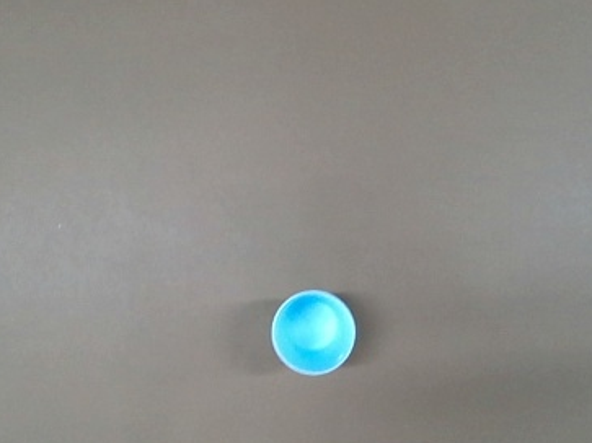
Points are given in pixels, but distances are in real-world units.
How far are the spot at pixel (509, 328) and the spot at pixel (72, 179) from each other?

489 mm

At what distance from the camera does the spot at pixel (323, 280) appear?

667 mm

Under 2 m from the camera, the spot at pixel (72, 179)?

yes

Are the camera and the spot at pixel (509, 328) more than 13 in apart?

yes

